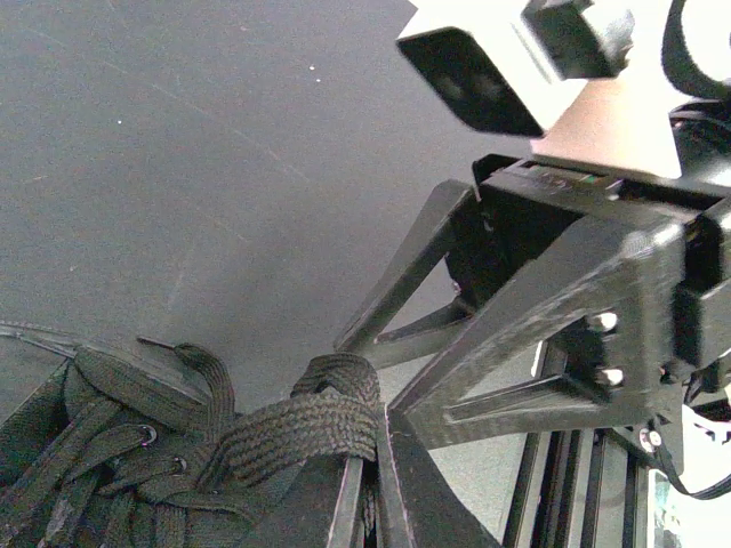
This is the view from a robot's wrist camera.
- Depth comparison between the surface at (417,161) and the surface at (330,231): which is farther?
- The surface at (417,161), I'd say.
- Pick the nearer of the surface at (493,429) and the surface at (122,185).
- The surface at (493,429) is closest.
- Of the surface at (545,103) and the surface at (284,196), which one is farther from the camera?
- That would be the surface at (284,196).
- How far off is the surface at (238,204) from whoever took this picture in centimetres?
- It's roughly 26.9 centimetres from the lens.
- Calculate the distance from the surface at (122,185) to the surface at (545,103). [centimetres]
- About 22.0 centimetres apart.
